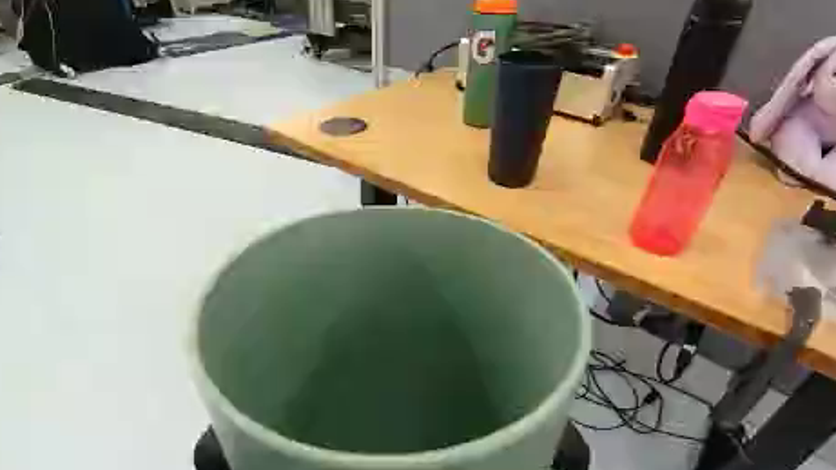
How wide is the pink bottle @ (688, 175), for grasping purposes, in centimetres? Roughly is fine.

7 cm.

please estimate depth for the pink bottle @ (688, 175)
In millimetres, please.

443 mm.

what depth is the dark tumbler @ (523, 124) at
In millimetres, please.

558 mm.

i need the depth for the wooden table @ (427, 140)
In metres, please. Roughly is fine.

0.76 m.

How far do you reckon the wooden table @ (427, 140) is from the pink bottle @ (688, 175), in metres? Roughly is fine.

0.43 m.

